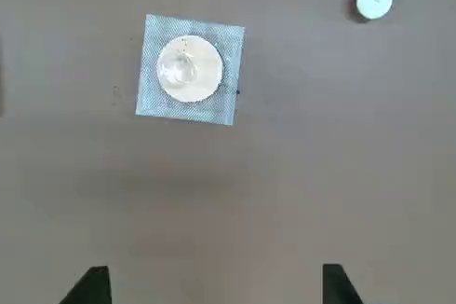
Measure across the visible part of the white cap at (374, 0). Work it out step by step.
Real size ≈ 5.0 cm
Edge pixels: (356, 0), (392, 0)
Size in the image = 392 − 356 = 36 px
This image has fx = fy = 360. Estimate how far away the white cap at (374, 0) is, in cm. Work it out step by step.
Distance from the camera = focal length × real size / size in the image = 360 × 5.0 / 36 = 50.0 cm
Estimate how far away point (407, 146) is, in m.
0.594
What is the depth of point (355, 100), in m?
0.584
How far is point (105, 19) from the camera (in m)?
0.572
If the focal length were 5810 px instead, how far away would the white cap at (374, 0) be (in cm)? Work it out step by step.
Distance from the camera = focal length × real size / size in the image = 5810 × 5.0 / 36 = 806.9 cm
